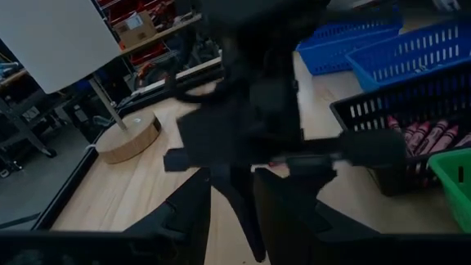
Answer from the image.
Prompt: The crayon @ column 428, row 143 within 0.4 m of the fingers' ends?
Response: Yes

